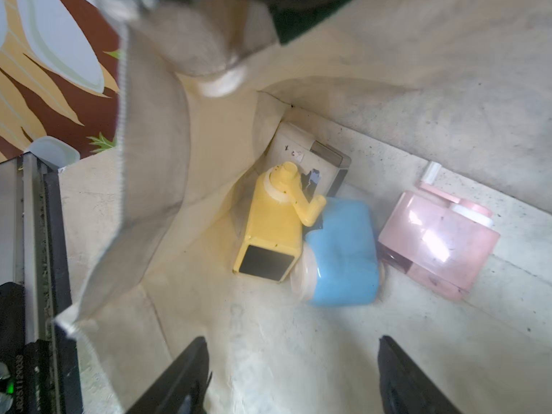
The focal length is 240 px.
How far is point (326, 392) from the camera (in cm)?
18.8
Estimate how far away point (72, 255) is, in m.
0.273
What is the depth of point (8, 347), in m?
0.215
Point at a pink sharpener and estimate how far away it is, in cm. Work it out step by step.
Location: (438, 238)
Edge pixels: (414, 280), (460, 198)
Size in pixels = sqrt((460 - 414)^2 + (280 - 198)^2) = 94 px
True size ≈ 7.6 cm
Depth = focal length * true size / size in pixels = 240 * 7.6 / 94 = 19.4 cm
